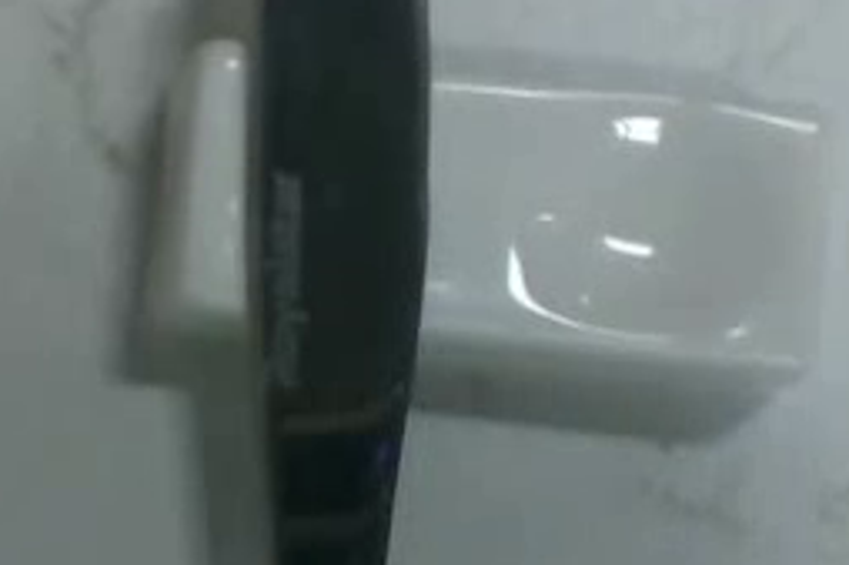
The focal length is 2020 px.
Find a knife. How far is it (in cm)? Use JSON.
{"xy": [345, 48], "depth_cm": 21.0}
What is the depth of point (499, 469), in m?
0.23
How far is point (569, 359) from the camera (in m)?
0.22
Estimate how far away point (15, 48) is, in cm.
23.0
